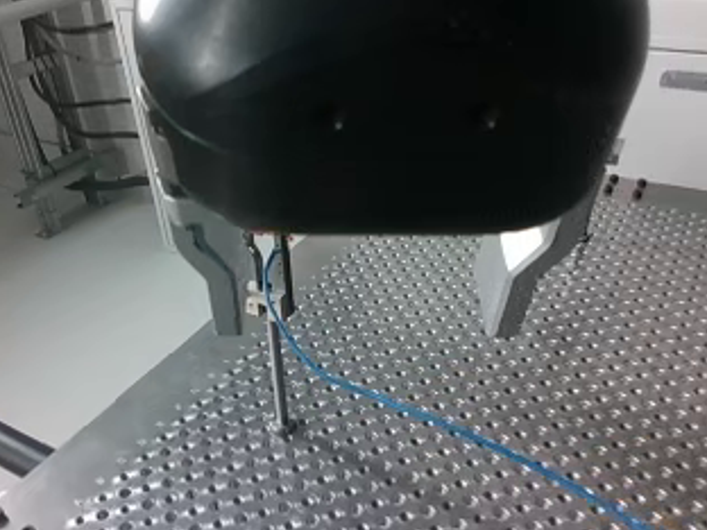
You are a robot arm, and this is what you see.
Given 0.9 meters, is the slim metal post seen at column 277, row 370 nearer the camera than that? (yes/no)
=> Yes.
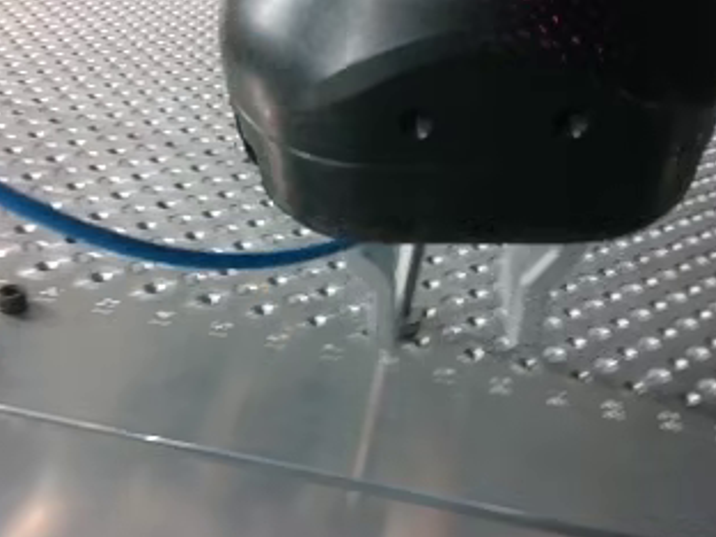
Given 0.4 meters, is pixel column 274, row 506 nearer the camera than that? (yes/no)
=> Yes.
